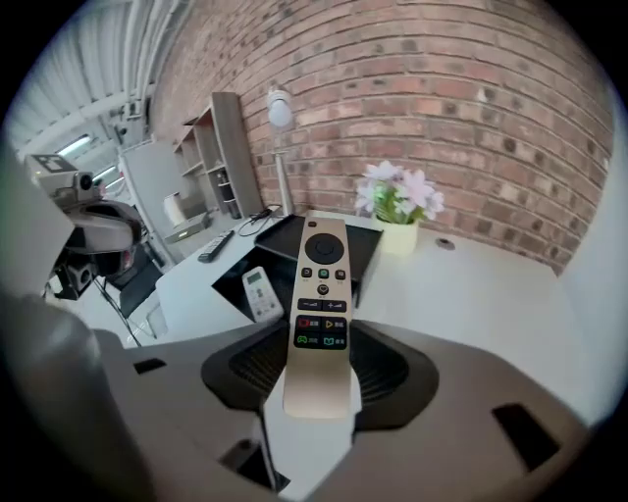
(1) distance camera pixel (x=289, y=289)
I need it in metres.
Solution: 0.289 metres
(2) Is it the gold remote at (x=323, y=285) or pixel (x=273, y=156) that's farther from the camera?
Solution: pixel (x=273, y=156)
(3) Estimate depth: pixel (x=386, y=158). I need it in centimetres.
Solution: 36.4 centimetres
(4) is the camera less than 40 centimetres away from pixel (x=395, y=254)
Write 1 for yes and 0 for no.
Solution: 1
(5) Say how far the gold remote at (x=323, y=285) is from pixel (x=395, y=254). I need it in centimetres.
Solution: 29.6 centimetres
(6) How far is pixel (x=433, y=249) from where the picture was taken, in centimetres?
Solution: 33.0 centimetres
